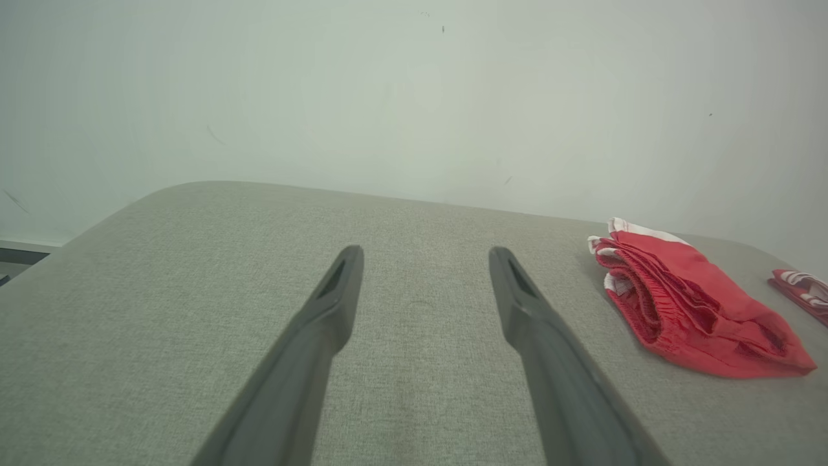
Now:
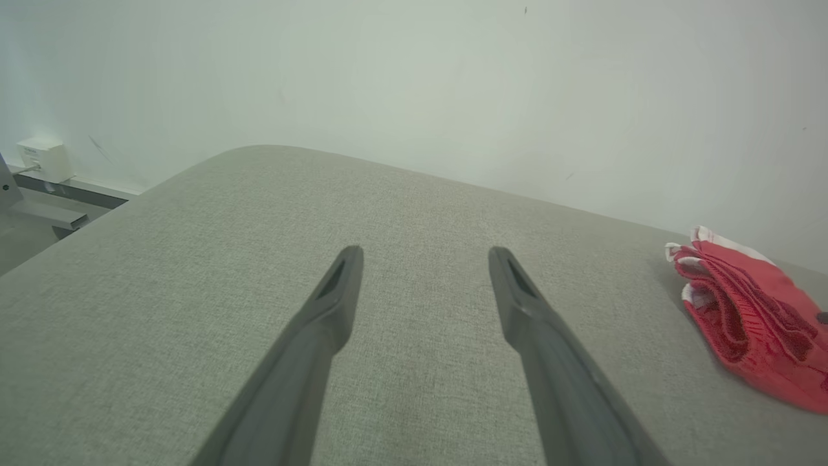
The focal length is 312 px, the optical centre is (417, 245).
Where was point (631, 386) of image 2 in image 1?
hidden
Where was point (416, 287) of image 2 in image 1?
hidden
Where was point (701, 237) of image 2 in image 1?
[617, 227]
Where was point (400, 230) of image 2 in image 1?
[331, 257]
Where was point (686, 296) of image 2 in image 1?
[607, 285]
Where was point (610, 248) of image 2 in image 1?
[540, 247]
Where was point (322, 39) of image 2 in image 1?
[244, 69]
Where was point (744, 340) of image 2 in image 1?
[658, 321]
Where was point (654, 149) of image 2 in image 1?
[577, 148]
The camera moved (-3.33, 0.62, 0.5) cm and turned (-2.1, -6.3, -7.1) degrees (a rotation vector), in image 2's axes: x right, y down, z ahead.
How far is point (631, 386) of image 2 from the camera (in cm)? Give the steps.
In image 1: hidden, so can't triangulate
Depth: about 21.2 cm
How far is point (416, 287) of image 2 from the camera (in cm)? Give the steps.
In image 1: hidden, so can't triangulate
Depth: about 24.9 cm
